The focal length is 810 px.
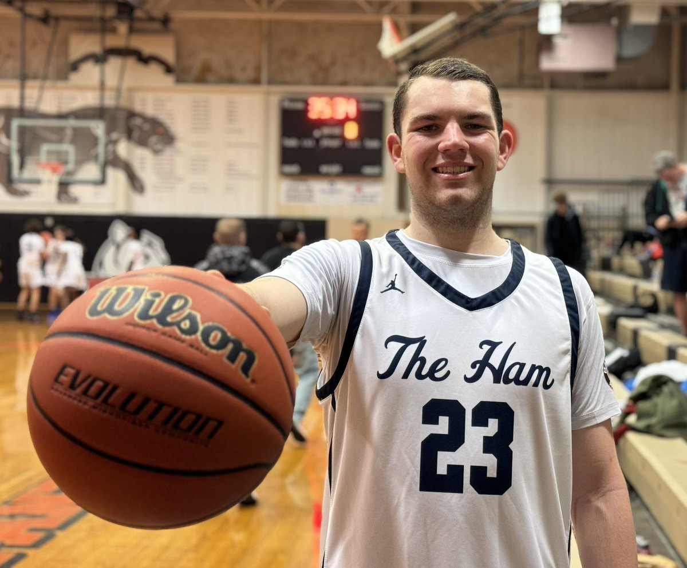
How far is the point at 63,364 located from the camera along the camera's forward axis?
3.48 ft

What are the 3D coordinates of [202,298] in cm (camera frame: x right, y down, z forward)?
(-18, 2, 106)

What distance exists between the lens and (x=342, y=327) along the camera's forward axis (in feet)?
4.47

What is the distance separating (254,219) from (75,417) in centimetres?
1231

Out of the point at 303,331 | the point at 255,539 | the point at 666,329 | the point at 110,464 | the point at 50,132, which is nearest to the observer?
the point at 110,464

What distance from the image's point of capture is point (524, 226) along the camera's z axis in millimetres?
13492

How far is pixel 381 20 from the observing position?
1347 cm

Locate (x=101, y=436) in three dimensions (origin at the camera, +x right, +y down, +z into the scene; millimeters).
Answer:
(-300, 189, 1006)

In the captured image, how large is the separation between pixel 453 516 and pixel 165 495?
0.49 m

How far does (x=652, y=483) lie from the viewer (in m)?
3.78

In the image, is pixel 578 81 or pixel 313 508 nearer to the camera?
pixel 313 508

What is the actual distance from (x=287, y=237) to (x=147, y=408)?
466 centimetres

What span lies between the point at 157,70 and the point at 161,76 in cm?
14

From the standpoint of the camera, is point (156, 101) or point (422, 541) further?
point (156, 101)

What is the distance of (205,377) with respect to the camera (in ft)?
3.42

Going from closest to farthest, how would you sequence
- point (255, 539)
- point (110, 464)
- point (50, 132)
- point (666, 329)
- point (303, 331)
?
point (110, 464)
point (303, 331)
point (255, 539)
point (666, 329)
point (50, 132)

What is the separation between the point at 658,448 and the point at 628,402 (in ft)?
1.89

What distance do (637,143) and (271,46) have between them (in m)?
6.35

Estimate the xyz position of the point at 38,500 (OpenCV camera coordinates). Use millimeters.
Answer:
(-1607, 1144, 4270)

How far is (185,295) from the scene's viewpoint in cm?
106

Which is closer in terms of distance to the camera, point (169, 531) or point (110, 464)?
point (110, 464)

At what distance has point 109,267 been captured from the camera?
13305mm

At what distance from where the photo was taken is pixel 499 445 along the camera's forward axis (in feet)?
4.32
